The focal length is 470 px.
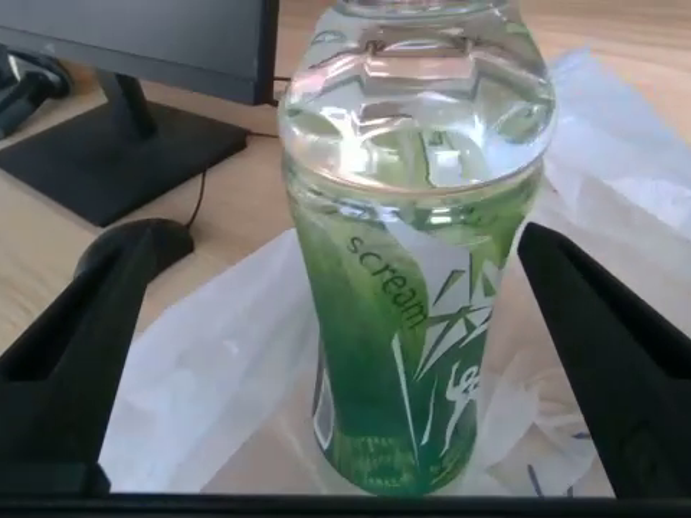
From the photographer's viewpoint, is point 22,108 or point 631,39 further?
point 22,108

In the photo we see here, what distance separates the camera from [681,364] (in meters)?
0.083

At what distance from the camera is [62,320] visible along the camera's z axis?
83 mm

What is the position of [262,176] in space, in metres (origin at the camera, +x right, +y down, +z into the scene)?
(-0.066, -0.065, 0.369)

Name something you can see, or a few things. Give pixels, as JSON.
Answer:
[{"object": "bottle", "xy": [415, 288]}, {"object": "bag", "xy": [626, 158]}]

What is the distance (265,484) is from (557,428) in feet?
0.384

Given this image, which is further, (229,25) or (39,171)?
(39,171)

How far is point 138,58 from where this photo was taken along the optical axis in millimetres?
284

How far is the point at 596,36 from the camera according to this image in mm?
353

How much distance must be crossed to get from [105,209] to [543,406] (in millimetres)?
303

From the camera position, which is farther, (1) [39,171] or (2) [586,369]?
(1) [39,171]

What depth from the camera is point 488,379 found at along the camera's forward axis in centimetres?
20.7

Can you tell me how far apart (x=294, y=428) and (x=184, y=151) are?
0.267 meters

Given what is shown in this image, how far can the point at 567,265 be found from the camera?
0.107 metres

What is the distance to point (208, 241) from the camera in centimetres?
30.9

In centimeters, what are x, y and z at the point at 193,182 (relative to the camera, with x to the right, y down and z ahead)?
(-12.0, -6.1, 36.5)

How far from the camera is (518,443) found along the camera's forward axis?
0.185 m

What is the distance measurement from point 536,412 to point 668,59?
288 millimetres
